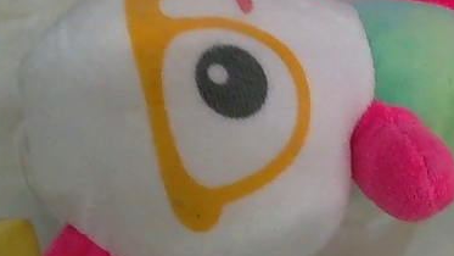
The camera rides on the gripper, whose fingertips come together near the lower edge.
Are the gripper fingertips closer than 100 millimetres to the plush toy? Reply YES or NO.
YES

